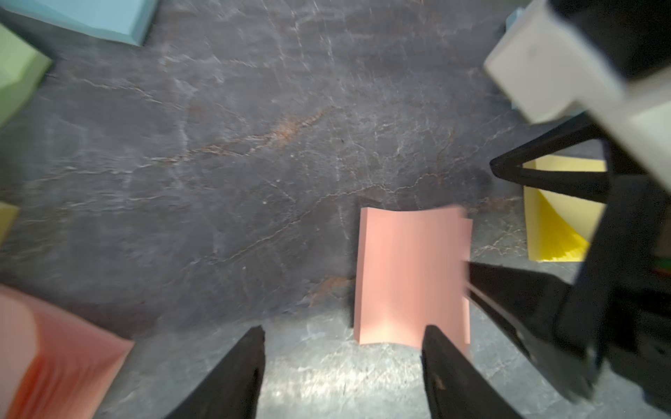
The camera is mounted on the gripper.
Q1. Find the gripper displacement, left-right and up-down in the camera view, that aligns it with the block at (117, 21). In cm, please. Number only. Positive means right and down.
A1. -12.9, -11.7

Q2. Checking: how far is the block at (117, 21) from my camera right now (cm)? Number only.
A2. 13.7

